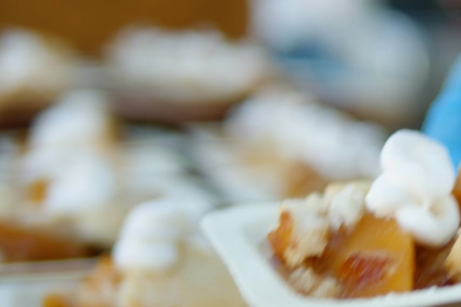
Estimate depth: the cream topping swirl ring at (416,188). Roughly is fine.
444 mm

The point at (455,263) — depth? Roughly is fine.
440 mm

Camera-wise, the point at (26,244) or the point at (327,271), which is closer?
the point at (327,271)

